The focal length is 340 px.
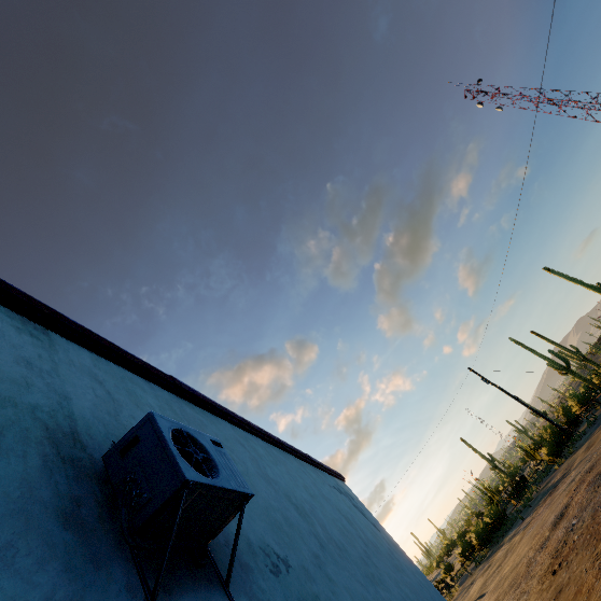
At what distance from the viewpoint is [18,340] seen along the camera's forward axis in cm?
247

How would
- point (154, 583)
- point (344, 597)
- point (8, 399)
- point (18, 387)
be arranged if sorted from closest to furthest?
point (154, 583) → point (8, 399) → point (18, 387) → point (344, 597)

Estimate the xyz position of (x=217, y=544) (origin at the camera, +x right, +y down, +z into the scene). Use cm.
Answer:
(-58, 170, 240)

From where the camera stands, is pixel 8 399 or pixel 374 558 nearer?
pixel 8 399

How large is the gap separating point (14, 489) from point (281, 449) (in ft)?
18.6

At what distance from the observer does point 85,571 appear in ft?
4.83

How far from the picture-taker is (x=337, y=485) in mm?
8831

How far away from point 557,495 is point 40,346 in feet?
68.1

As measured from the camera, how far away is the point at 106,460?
2055 millimetres

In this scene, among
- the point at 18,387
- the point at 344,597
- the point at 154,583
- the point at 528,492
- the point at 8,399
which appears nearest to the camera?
the point at 154,583

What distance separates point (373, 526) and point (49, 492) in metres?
8.49

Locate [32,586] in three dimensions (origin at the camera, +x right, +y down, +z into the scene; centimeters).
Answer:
(-96, 104, 126)

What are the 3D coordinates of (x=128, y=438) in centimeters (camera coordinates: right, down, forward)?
(-102, 83, 208)

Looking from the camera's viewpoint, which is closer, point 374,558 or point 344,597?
point 344,597

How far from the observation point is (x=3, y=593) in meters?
1.18

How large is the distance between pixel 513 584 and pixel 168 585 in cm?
1409

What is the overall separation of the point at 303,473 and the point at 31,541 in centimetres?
582

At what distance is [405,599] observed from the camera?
5.22 metres

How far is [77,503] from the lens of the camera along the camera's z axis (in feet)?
5.66

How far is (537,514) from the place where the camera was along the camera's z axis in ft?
54.9

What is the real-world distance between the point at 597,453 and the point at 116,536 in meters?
18.4

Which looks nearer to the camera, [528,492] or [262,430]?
[262,430]

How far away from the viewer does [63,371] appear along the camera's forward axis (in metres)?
2.62
